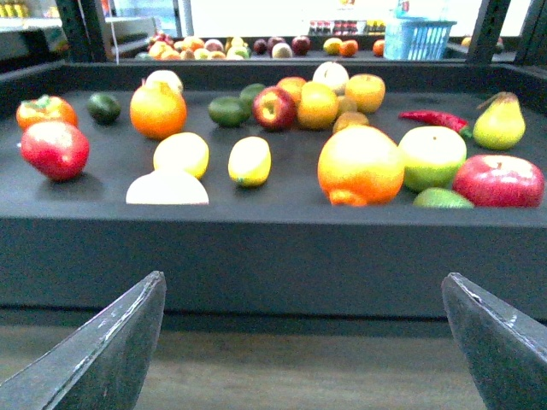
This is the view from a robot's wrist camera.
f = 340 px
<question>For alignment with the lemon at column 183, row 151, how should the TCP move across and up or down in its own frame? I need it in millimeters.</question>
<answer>Left: 128 mm; down: 89 mm</answer>
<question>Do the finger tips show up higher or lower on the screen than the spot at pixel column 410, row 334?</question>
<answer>Higher</answer>
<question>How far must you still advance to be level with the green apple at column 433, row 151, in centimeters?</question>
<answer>29.7 cm</answer>
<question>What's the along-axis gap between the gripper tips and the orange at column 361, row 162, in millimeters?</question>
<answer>242 mm</answer>
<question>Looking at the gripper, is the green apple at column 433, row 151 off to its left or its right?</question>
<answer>Right</answer>
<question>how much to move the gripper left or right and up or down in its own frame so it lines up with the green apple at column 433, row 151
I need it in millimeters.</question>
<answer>Right: 176 mm; down: 68 mm</answer>
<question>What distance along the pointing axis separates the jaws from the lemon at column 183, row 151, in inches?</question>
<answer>13.8 in</answer>
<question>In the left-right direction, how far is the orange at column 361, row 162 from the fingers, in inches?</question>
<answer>Right: 3.1 in</answer>
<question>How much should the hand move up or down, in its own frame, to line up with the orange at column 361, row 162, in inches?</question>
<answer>Down: 2.4 in</answer>
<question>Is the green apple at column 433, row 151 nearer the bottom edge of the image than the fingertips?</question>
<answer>No</answer>
